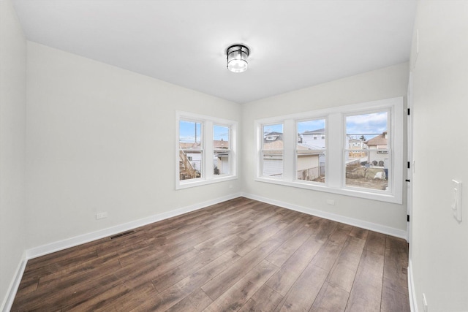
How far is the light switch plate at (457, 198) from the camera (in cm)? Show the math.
Opposite edges: (457, 180), (457, 221)
True span ≈ 15.2 cm
Span in pixels = 221 - 180 = 41 px
Focal length ≈ 180 px
Distance from the camera = focal length · true span / span in pixels = 180 · 15.2 / 41 = 66.7 cm
